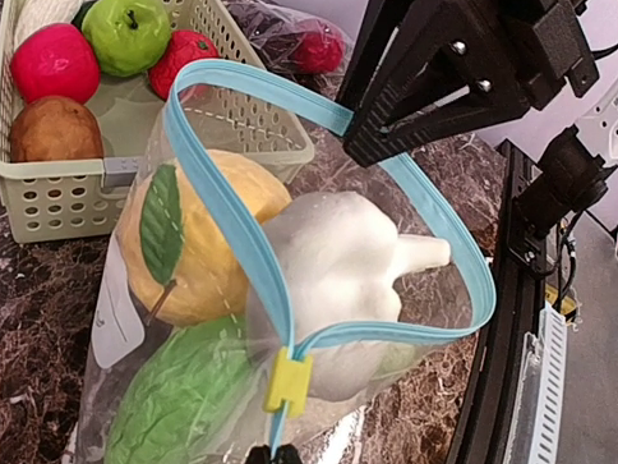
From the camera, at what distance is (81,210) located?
0.791ft

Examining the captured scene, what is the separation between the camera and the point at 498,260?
1.538ft

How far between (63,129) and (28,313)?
120mm

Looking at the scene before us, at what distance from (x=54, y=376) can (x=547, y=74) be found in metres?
0.283

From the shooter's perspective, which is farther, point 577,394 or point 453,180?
point 453,180

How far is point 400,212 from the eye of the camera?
0.201 m

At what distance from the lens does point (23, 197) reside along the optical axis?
21.0cm

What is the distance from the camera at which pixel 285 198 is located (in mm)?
165

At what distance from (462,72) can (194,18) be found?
360 mm

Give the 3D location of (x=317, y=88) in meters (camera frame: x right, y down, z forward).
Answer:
(0.012, -0.175, 0.521)

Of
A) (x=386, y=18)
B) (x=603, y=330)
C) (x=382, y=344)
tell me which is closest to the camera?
(x=382, y=344)

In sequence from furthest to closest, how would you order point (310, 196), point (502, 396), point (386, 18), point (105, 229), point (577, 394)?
point (577, 394), point (502, 396), point (105, 229), point (386, 18), point (310, 196)

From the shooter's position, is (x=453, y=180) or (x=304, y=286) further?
(x=453, y=180)

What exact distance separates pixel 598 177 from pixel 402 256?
40.3 centimetres

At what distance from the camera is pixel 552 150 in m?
0.465

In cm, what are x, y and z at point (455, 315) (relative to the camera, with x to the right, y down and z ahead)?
(6.2, 3.4, 17.6)

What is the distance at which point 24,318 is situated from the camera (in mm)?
221

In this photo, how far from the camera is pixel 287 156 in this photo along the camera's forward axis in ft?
0.638

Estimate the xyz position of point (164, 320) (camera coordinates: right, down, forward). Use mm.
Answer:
(-50, 31, 145)

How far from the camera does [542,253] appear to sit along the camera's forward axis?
50.7 centimetres

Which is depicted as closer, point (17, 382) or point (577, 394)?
point (17, 382)

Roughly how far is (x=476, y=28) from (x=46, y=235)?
267 millimetres

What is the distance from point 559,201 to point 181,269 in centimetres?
49.9
